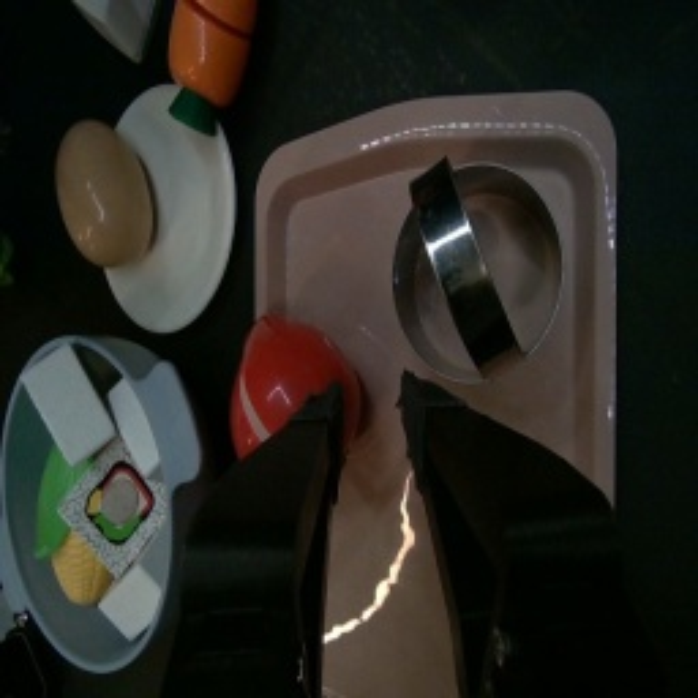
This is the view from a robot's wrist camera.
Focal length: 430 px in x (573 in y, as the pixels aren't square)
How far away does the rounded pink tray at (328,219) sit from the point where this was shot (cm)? 21 cm.
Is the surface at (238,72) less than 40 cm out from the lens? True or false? True.
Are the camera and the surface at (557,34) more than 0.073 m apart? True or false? True.
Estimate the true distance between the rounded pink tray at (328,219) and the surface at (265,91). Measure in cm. 6 cm.
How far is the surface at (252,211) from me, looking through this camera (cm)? 23 cm.
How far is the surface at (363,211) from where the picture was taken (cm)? 21 cm.
